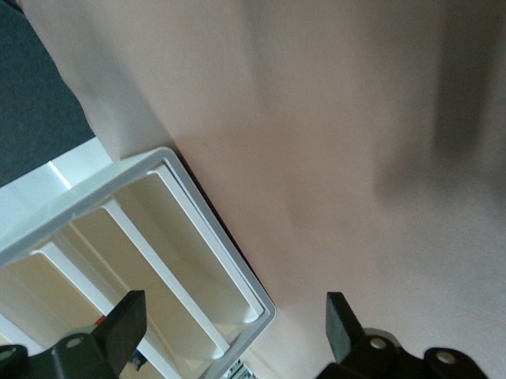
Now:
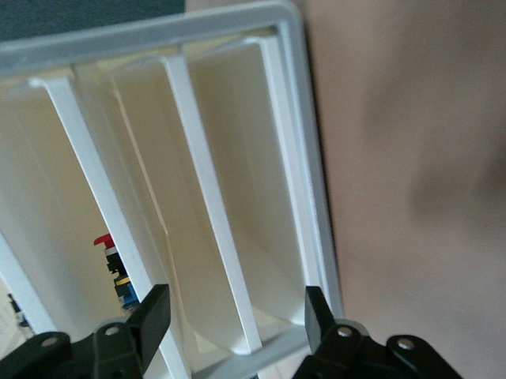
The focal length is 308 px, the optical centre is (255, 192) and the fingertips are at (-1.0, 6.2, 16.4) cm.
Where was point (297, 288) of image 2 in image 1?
[242, 299]
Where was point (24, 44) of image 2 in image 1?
[23, 237]
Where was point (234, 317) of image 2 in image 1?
[205, 337]
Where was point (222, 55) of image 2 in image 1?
[137, 183]
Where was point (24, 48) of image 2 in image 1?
[23, 238]
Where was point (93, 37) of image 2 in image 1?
[60, 214]
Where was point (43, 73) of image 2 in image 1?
[37, 246]
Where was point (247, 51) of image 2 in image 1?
[151, 177]
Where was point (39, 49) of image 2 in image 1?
[32, 236]
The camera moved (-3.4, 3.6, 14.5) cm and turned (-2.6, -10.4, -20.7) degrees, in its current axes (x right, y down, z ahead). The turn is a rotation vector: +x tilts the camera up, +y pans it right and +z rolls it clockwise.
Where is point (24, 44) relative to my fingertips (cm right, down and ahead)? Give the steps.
In image 1: (23, 237)
Lens distortion: small
With the camera's turn undone = (23, 237) rotated by (2.6, 10.4, 20.7) degrees = (101, 153)
Disparity in y = 153 − 44 = 109 px
Pixels from centre = 153 − 192 = -39 px
Depth = (focal length × move down − pixels from centre × move ahead) / disparity = (308 × 3.6 − (-39) × 14.5) / 109 = (1108.8 − (-565.5)) / 109 = 1674.3 / 109 = 15.4 cm
Right of the camera ≈ -11.7 cm
Down from the camera ≈ -7.5 cm
From the fingertips = (right, down, depth) − fingertips = (-11.7, -7.5, 15.4) − (-1.0, 6.2, 16.4) = (-10.7, -13.7, -1.0) cm
Would closing now pinch that exact spot? no
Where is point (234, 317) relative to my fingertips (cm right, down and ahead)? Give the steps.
In image 1: (205, 337)
Lens distortion: small, but the point shifts too little to triangulate reliably
Estimated depth ≈ 31.1 cm
Right of the camera = (x − centre x) × depth / focal length = (234 − 255) × 31.1 / 308 = -2.1 cm
Down from the camera = (y − centre y) × depth / focal length = (317 − 192) × 31.1 / 308 = 12.6 cm
From the fingertips = (right, down, depth) − fingertips = (-2.1, 12.6, 31.1) − (-1.0, 6.2, 16.4) = (-1.1, 6.4, 14.7) cm
Would closing now pinch that exact spot? no
